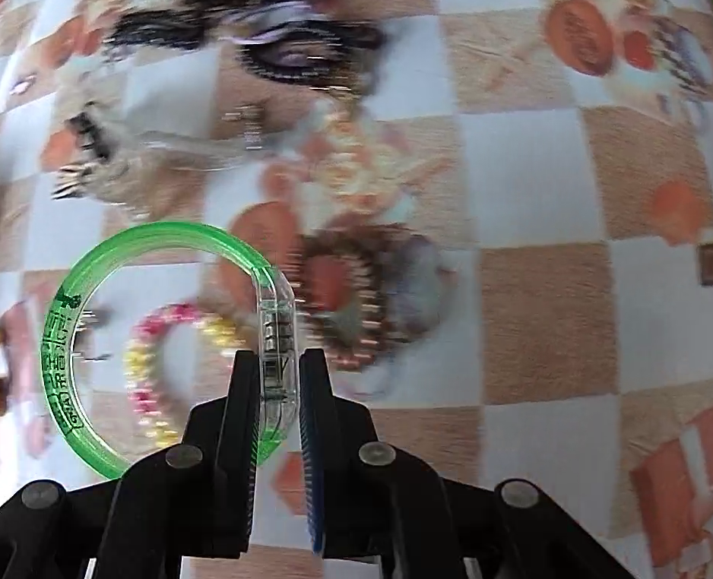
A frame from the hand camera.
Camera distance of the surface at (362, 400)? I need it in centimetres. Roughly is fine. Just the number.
19

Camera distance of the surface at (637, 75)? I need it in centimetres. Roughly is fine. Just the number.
19

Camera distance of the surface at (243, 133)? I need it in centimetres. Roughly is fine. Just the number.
22

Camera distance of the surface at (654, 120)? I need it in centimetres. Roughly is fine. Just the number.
19

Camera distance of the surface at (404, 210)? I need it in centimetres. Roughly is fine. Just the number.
21

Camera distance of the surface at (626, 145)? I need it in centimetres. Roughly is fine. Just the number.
19

